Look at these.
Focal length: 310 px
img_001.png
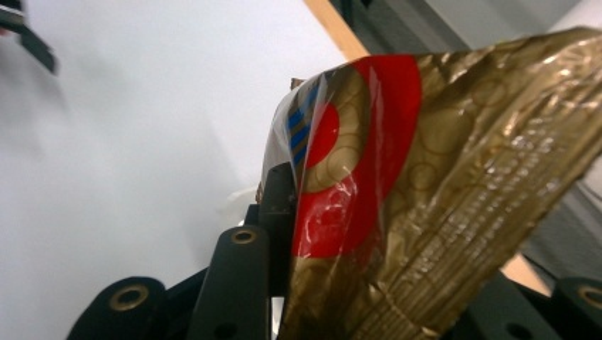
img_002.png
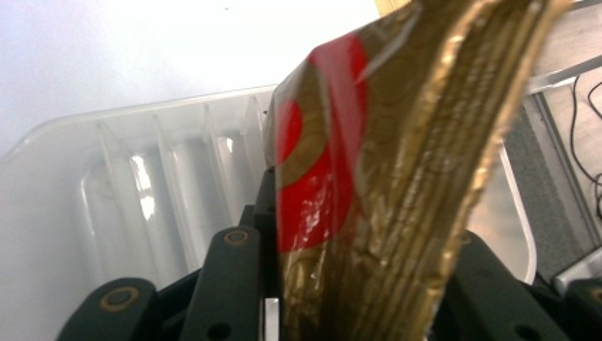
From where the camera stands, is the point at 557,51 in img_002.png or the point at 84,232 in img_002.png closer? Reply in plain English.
Out of the point at 557,51 in img_002.png and the point at 84,232 in img_002.png, closest to the camera is the point at 84,232 in img_002.png.

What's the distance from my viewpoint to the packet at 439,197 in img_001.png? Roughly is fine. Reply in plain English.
In camera coordinates, the packet at 439,197 in img_001.png has a depth of 0.05 m.

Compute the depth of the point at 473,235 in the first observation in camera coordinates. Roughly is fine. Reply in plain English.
Looking through the camera, the point at 473,235 in the first observation is about 0.05 m away.

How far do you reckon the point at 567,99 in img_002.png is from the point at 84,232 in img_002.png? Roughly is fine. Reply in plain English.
Going straight from the point at 567,99 in img_002.png to the point at 84,232 in img_002.png covers 1.78 m.

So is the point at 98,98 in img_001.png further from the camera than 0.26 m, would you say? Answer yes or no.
Yes

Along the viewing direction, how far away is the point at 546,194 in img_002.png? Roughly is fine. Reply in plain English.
Relative to the camera, the point at 546,194 in img_002.png sits at a depth of 1.24 m.

